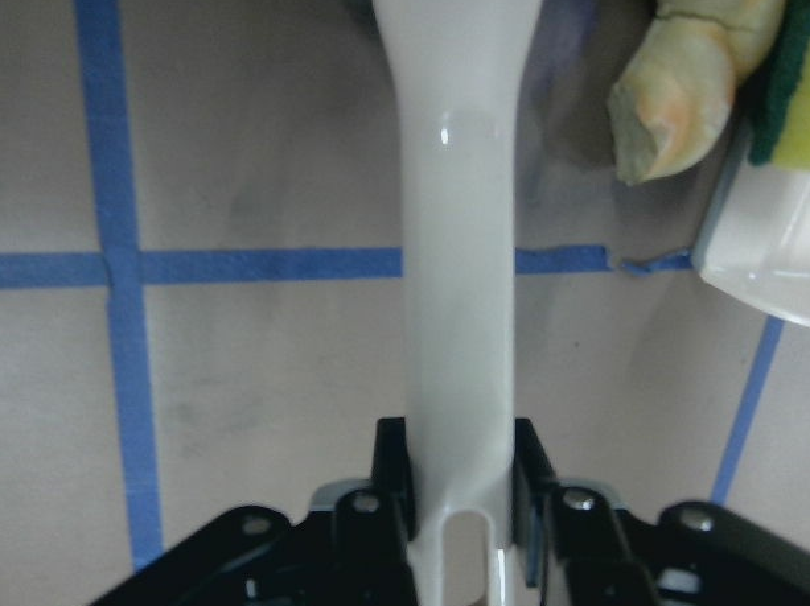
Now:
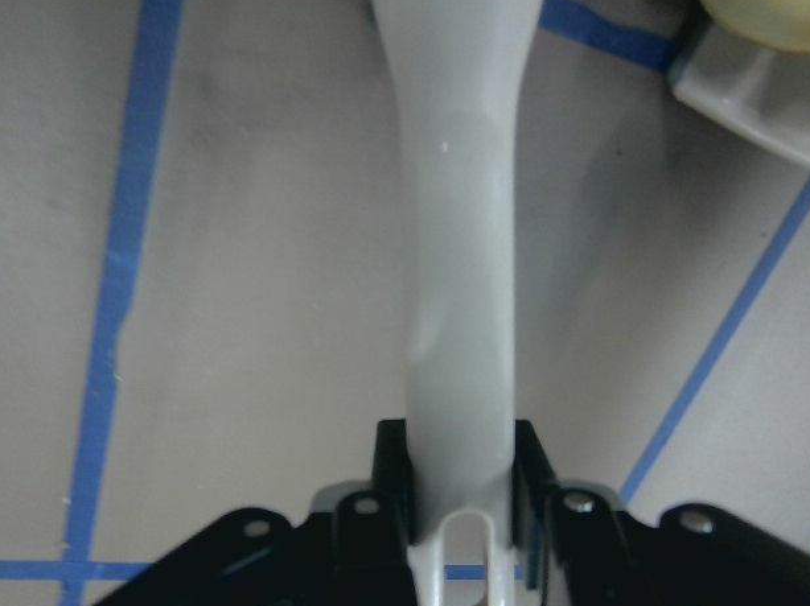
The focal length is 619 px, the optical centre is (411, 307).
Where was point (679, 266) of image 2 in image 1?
[660, 412]
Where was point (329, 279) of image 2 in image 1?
hidden
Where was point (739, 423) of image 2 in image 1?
hidden
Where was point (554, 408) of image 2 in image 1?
hidden
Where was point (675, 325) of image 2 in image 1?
[670, 463]
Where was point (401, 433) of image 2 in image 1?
on the gripper
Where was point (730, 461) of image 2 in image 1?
hidden
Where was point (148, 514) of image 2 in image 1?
out of view
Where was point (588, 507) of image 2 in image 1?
on the gripper
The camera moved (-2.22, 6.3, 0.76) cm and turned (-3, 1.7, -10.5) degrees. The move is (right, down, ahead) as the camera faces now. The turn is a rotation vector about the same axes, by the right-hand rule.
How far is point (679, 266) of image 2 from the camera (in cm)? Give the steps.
Match in image 1: (660, 412)
Lens distortion: small
Without the rotation = (660, 412) rotated by (3, -1.7, 10.5) degrees = (617, 419)
Parallax in y = 419 - 266 = 153 px
Pixels from centre = 419 - 307 = 112 px
Depth = (focal length * move down - pixels from centre * move ahead) / parallax = (619 * 6.3 - 112 * 0.76) / 153 = (3899.7 - 85.12) / 153 = 3814.58 / 153 = 24.9 cm
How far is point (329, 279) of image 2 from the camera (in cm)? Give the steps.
Match in image 1: hidden, so can't triangulate
Depth by eye: about 21.4 cm
